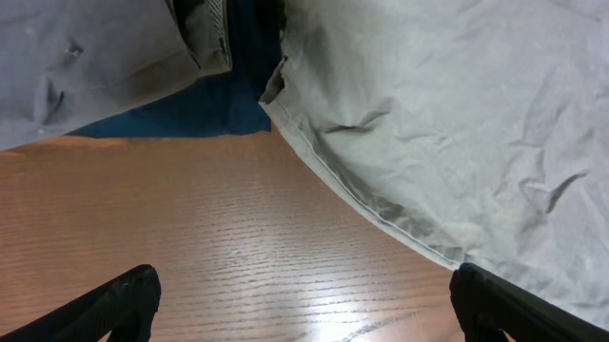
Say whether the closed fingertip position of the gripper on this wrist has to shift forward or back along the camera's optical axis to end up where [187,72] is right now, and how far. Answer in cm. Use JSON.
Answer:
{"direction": "forward", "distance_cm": 5.3}

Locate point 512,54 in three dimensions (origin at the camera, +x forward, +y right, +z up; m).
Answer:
(0.275, 0.185, 0.106)

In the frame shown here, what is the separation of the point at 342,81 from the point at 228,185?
0.126 m

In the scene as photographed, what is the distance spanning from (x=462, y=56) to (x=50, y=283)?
0.391m

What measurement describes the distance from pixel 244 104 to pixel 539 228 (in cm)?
29.9

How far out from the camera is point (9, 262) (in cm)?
23.7

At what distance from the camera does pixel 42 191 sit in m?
0.235

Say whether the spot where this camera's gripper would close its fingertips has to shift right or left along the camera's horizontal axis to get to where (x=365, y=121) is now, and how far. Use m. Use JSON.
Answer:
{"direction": "right", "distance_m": 0.051}

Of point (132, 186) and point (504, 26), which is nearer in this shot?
point (132, 186)

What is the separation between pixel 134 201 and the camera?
9.60 inches

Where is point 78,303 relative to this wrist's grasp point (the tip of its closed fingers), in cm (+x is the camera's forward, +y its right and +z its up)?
(-2.8, -5.0, 0.4)

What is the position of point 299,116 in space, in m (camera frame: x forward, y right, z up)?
(0.245, -0.006, 0.044)

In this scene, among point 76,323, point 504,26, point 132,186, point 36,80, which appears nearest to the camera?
point 76,323

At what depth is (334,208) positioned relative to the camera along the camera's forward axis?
10.38 inches

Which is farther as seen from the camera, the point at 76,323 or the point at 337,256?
the point at 337,256

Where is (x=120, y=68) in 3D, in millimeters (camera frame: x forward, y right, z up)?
(146, -89, 49)

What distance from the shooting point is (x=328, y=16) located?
238mm

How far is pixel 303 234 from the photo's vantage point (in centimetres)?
26.3

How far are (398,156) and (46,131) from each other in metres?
0.241

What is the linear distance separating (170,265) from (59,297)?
0.089 m

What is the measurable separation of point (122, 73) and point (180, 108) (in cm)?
4.9

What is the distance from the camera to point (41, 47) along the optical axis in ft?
0.484

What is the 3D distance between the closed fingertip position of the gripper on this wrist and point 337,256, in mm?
179

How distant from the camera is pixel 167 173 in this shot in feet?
0.804

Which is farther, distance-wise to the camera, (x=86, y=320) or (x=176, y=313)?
(x=176, y=313)

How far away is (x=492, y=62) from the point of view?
10.82 inches

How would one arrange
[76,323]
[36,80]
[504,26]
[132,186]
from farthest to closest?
[504,26] > [132,186] > [36,80] > [76,323]
